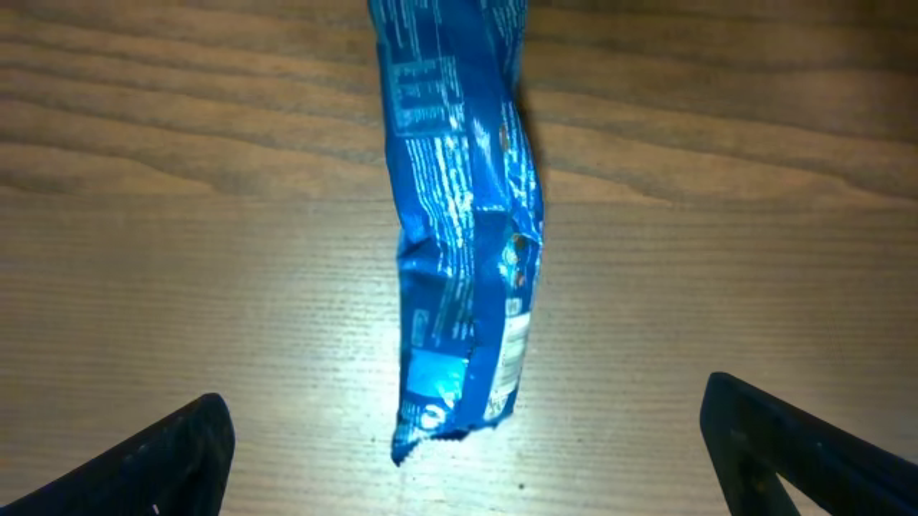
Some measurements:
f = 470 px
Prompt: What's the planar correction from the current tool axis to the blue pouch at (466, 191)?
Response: Right by 4 millimeters / up by 24 millimeters.

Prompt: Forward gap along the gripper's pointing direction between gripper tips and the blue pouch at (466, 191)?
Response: 85 millimeters.

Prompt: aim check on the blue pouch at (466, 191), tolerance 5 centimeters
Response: Yes.

